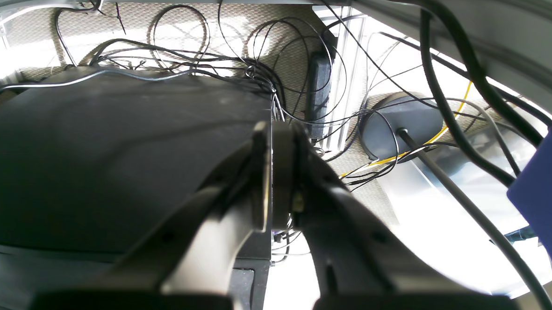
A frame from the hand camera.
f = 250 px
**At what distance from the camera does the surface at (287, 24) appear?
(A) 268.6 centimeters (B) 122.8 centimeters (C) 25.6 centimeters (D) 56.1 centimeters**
D

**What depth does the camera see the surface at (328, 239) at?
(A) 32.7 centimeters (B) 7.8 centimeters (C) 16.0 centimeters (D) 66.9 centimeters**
B

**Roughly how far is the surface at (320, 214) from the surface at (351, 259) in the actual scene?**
2.1 centimeters

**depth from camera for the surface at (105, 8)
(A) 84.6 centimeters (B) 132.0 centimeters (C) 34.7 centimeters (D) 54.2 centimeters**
D

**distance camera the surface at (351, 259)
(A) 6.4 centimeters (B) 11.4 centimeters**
A

